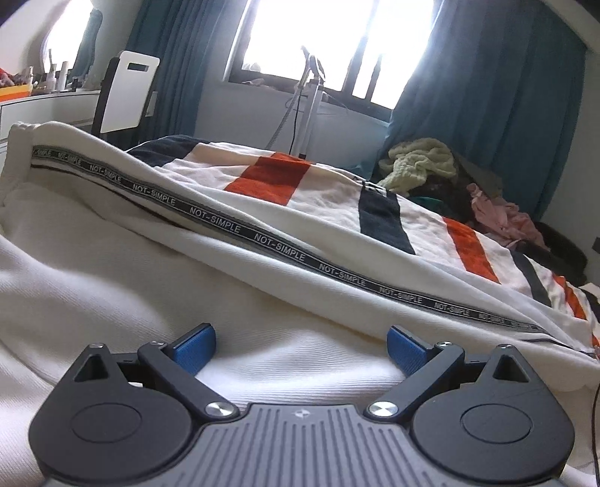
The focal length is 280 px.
How far apart are the surface at (155, 108) and the surface at (177, 38) in real space, point to point? (in metres) Round it. Tell me briefly.
About 0.5 meters apart.
Of the surface at (508, 94) and the surface at (192, 153), which has the smaller depth? Tell me briefly.
Should be the surface at (192, 153).
Taking depth into account, what's the distance between the surface at (408, 196) and the surface at (508, 94)? (in metres) Round it. Tell me briefly.
~1.2 meters
how far away is the surface at (377, 215) from the camera in this shot
(in metres) Round it. Tell me briefly.
Around 0.5 meters.
Less than 4 meters between the lens and the surface at (381, 85)?
yes
Find the distance between the surface at (381, 85) and the surface at (192, 153). (in metres) Round it. Tell me briefly.
Roughly 1.6 meters.
